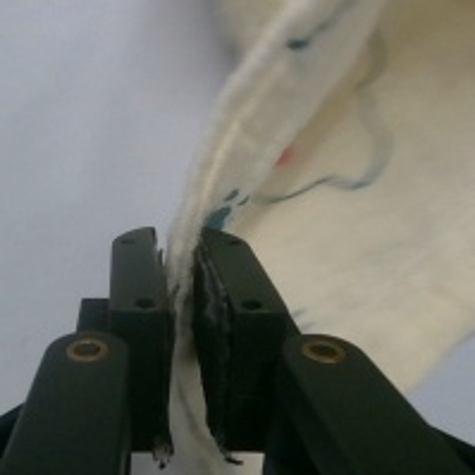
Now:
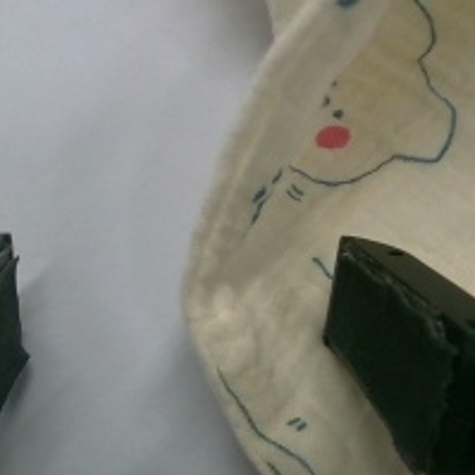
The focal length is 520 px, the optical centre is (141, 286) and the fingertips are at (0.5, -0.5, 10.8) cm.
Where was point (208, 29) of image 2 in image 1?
[185, 66]
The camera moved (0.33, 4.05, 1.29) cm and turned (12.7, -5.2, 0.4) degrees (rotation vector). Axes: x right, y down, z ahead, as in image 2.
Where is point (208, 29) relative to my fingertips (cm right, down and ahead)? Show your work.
Same point in image 1: (185, 66)
Lens distortion: small
Corrected for the turn = (185, 66) rotated by (-12.7, 5.2, -0.4) degrees = (228, 190)
Shift in y = 190 - 29 = 161 px
Pixels from centre = 190 - 286 = -96 px
Depth = (focal length * move down - pixels from centre * move ahead) / shift = (520 * 4.05 - (-96) * 1.29) / 161 = (2106 - (-123.84)) / 161 = 2229.84 / 161 = 13.8 cm
Right of the camera = (x - centre x) * depth / focal length = (208 - 141) * 13.8 / 520 = 1.8 cm
Down from the camera = (y - centre y) * depth / focal length = (29 - 286) * 13.8 / 520 = -6.8 cm
From the fingertips = (right, down, depth) - fingertips = (1.8, -6.8, 13.8) - (0.5, -0.5, 10.8) = (1.3, -6.3, 3.0) cm
Would the fingertips close on that exact spot? no
